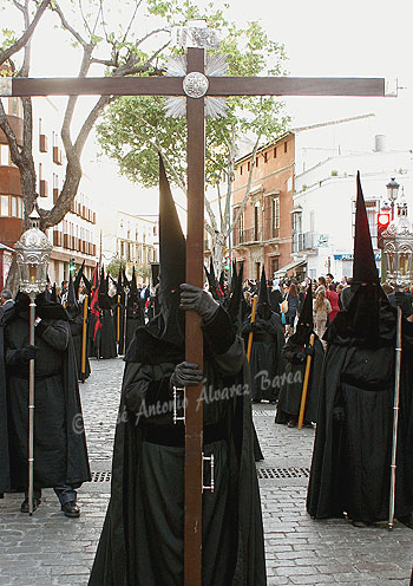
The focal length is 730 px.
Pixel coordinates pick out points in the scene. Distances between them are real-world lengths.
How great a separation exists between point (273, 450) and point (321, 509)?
2857 mm

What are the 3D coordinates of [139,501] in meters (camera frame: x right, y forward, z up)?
(-0.38, 4.10, -1.19)

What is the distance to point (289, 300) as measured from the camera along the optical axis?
21861mm

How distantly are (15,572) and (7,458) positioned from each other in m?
1.57

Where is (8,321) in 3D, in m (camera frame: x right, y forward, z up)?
(-1.84, 6.73, -0.27)

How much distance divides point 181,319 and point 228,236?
4375 centimetres

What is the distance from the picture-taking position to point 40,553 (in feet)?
17.9

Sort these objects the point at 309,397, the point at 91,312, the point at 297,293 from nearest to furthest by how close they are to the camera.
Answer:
the point at 309,397, the point at 91,312, the point at 297,293

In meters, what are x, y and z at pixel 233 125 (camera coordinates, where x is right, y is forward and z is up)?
(1.12, 31.29, 7.08)

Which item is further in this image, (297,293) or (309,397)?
(297,293)

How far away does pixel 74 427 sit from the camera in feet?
21.8

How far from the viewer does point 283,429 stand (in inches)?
424

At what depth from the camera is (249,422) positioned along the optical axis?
414 centimetres

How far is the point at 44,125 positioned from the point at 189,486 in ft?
164

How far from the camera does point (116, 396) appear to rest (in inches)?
546

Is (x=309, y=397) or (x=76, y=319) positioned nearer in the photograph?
(x=309, y=397)

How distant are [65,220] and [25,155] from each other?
39.7m

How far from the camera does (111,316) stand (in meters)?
21.7

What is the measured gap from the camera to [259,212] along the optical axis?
58669 mm

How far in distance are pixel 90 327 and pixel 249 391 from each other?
49.7 feet

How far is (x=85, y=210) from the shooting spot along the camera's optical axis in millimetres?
68925

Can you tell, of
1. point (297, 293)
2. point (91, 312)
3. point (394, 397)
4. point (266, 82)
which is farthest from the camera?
point (297, 293)

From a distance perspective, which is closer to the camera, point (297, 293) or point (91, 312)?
point (91, 312)
